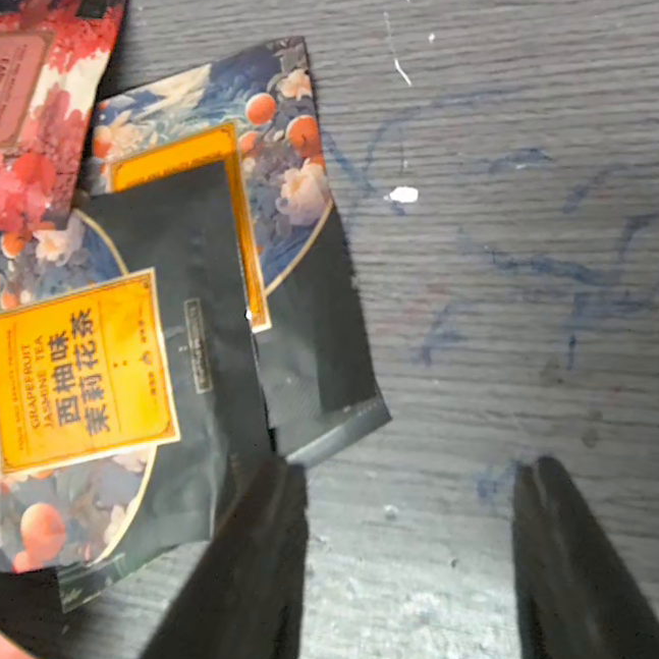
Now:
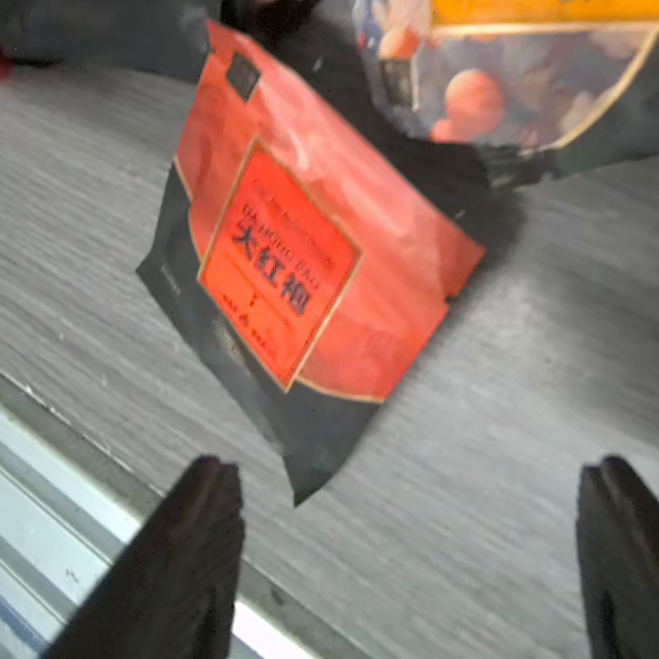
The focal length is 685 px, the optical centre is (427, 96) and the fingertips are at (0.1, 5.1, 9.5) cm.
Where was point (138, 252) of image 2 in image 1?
out of view
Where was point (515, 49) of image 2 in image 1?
[65, 479]
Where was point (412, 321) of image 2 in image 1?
out of view
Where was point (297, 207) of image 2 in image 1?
out of view
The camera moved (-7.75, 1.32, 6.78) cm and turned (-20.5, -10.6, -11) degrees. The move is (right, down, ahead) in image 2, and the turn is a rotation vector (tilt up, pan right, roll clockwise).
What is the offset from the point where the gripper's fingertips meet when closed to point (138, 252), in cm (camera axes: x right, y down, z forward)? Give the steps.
Same point in image 1: out of view, so can't triangulate
Estimated depth: about 20.0 cm
Right of the camera: about -8.4 cm
Down from the camera: about 4.2 cm
From the fingertips = (right, down, depth) - fingertips = (-8.4, 4.2, 20.0) - (0.1, 5.1, 9.5) = (-8.5, -0.9, 10.5) cm
Would closing now pinch that exact spot? no
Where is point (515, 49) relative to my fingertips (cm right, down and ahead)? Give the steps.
Same point in image 1: (65, 479)
Lens distortion: small
With the camera's turn undone = (65, 479) rotated by (20.5, 10.6, 11) degrees = (208, 136)
Parallax in x = 208 - 515 = -307 px
Pixels from centre = 208 - 427 = -219 px
Depth = (focal length * move right - pixels from centre * move ahead) / parallax = (685 * (-7.75) - (-219) * 6.78) / (-307) = (-5308.75 - (-1484.82)) / (-307) = -3823.93 / (-307) = 12.5 cm
Right of the camera = (x - centre x) * depth / focal length = (515 - 427) * 12.5 / 685 = 1.6 cm
Down from the camera = (y - centre y) * depth / focal length = (49 - 96) * 12.5 / 685 = -0.9 cm
From the fingertips = (right, down, depth) - fingertips = (1.6, -0.9, 12.5) - (0.1, 5.1, 9.5) = (1.5, -6.0, 3.0) cm
Would closing now pinch that exact spot? no
